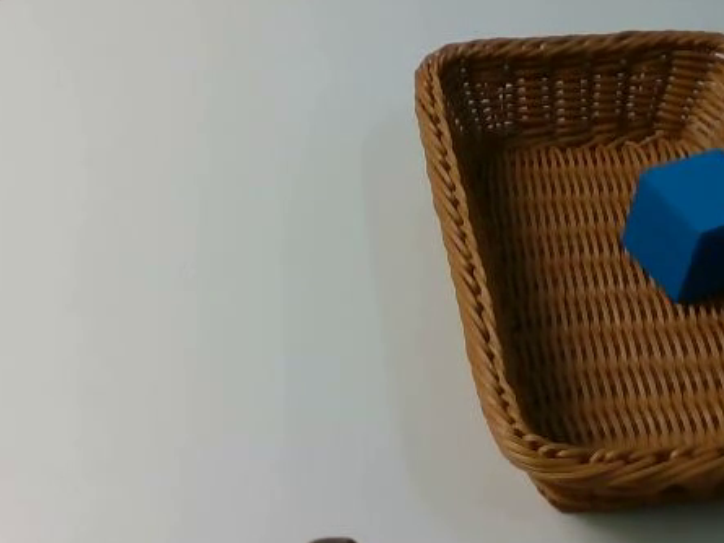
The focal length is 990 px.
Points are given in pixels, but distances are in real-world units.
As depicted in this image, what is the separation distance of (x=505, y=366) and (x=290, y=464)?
11.4cm

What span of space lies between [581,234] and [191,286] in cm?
21.6

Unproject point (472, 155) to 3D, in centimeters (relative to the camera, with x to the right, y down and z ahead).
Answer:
(6.6, -6.9, 59.3)

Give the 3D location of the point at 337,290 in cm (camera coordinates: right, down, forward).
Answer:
(-1.3, 1.0, 53.7)

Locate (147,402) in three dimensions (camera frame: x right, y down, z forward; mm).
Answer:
(-104, 64, 487)

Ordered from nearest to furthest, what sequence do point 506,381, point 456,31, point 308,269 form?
point 506,381
point 308,269
point 456,31

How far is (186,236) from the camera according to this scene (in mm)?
566

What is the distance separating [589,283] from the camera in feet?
1.726

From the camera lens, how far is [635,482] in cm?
38.4

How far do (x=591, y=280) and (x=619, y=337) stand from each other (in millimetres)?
41

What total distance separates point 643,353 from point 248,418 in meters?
0.198

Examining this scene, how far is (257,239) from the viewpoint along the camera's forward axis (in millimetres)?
564

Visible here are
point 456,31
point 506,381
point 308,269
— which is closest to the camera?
point 506,381

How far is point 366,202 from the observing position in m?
0.585

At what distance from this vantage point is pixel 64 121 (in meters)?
0.637

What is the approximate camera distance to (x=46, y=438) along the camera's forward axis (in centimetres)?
47.3

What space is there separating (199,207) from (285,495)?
0.200m

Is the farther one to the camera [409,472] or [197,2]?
[197,2]

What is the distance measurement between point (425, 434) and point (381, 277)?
106 millimetres

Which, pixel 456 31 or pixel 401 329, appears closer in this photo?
pixel 401 329

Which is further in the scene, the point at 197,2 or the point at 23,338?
the point at 197,2

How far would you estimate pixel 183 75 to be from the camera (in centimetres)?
67.2

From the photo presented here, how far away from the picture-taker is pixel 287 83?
666 mm
